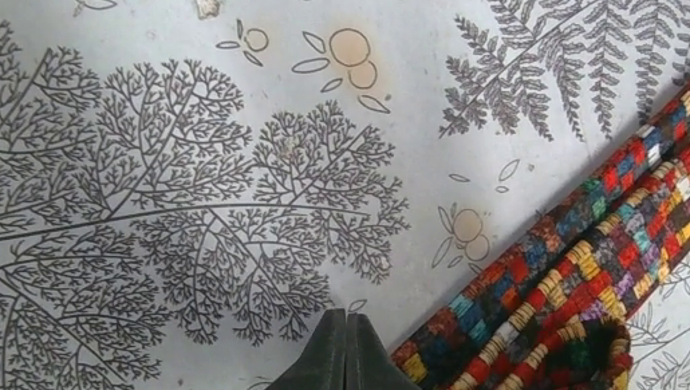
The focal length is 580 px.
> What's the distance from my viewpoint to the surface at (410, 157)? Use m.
0.160 m
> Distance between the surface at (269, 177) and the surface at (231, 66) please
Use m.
0.028 m
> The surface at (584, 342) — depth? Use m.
0.167 m
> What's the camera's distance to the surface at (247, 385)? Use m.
0.141 m
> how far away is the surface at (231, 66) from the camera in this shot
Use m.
0.141 m
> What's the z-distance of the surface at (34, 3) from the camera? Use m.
0.125 m
